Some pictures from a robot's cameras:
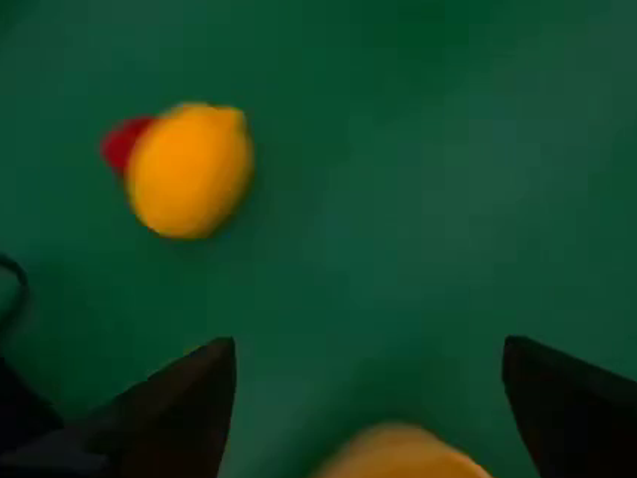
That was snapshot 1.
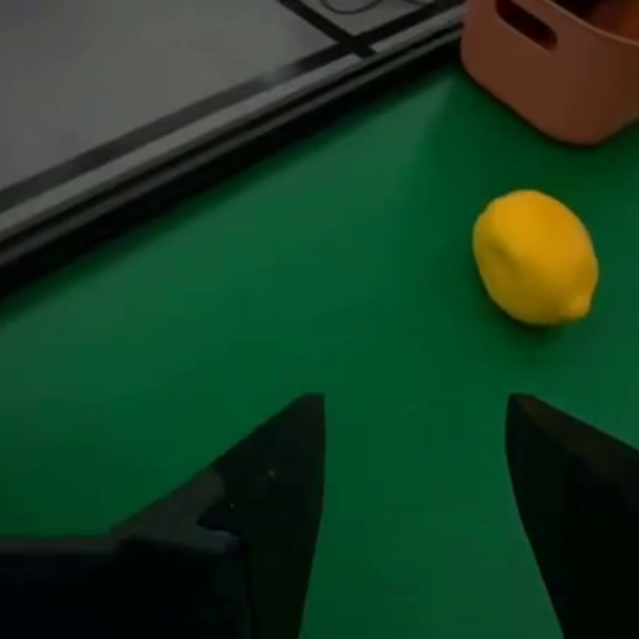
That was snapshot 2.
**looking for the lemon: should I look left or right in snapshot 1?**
Left.

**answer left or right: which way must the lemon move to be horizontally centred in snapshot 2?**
Left.

